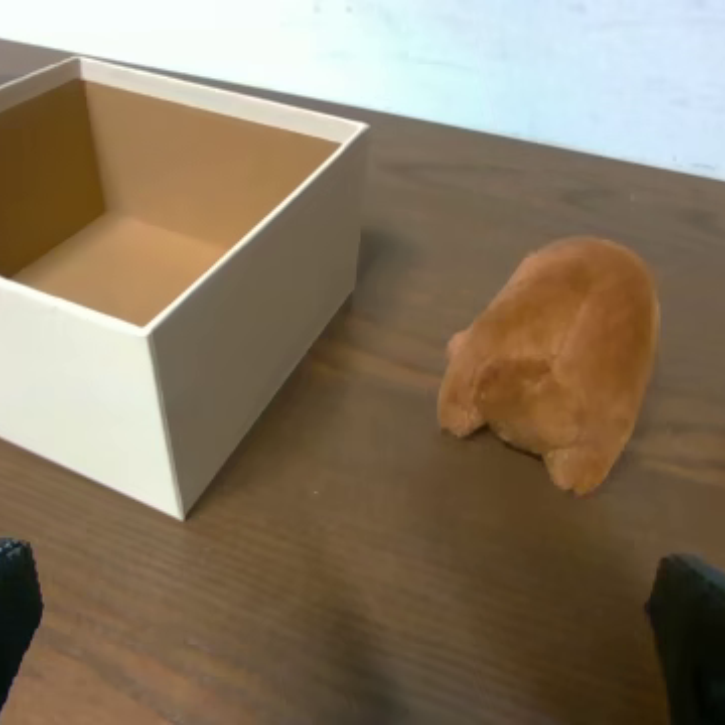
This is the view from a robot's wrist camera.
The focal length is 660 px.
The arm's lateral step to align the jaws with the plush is 8.4 cm to the right.
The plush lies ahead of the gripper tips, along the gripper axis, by 16.8 cm.
